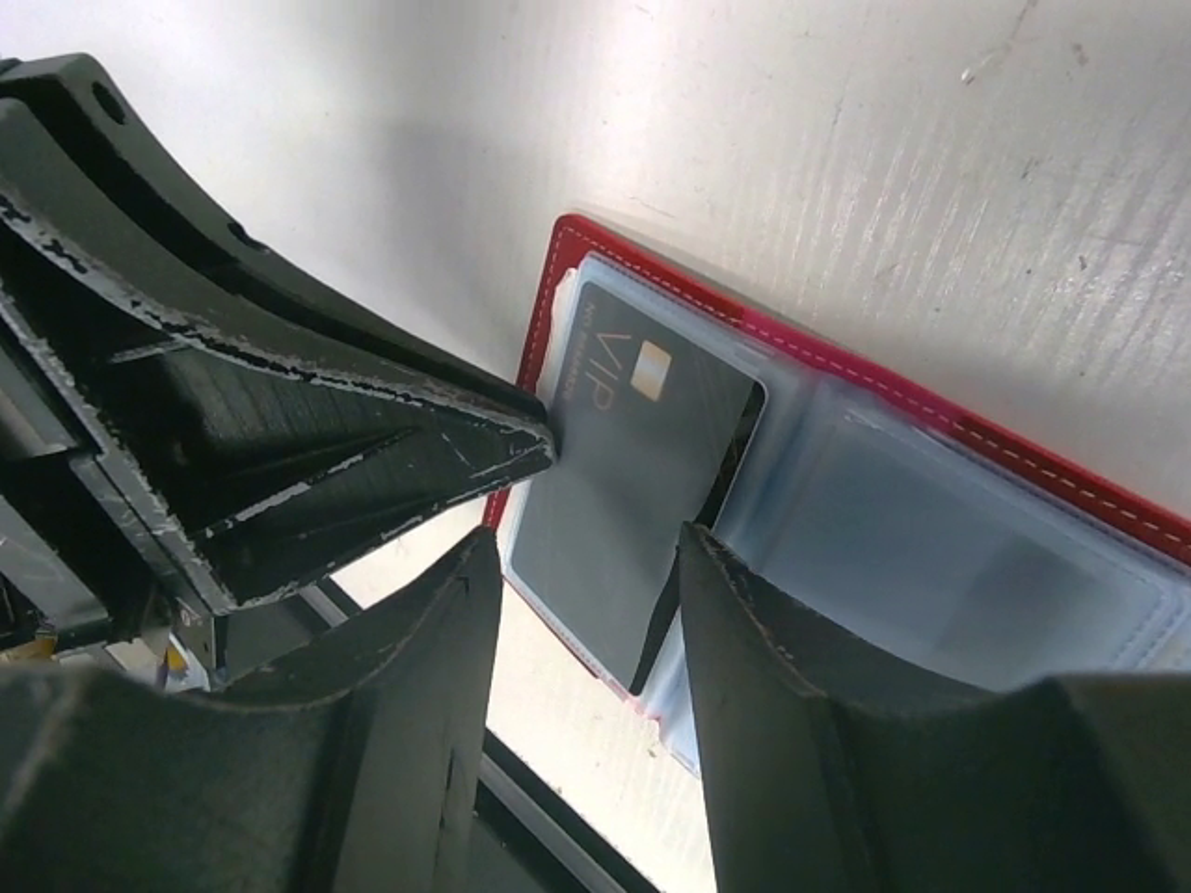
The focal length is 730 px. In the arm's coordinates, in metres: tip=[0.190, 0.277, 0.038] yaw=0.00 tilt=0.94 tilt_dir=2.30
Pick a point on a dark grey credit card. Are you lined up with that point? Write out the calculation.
Dark grey credit card: at (655, 417)
Spot straight below the gripper: (661, 515)
Error right in the picture: about -0.001 m
Error up in the picture: about 0.022 m
Picture right, in the arm's axes = (cos(yaw), sin(yaw)) = (cos(0.00), sin(0.00)) = (1.000, 0.000)
Picture up, in the arm's axes = (-sin(yaw), cos(yaw)) = (0.000, 1.000)
Move = error right * picture right + error up * picture up = -0.001 * (1.000, 0.000) + 0.022 * (0.000, 1.000) = (-0.001, 0.022) m
New position = tip + move = (0.190, 0.277) + (-0.001, 0.022) = (0.189, 0.299) m
Length of the move = sqrt((-0.001)^2 + 0.022^2) = 0.022 m
Lined up (within 0.02 m)? 0.022 >= 0.02, so no
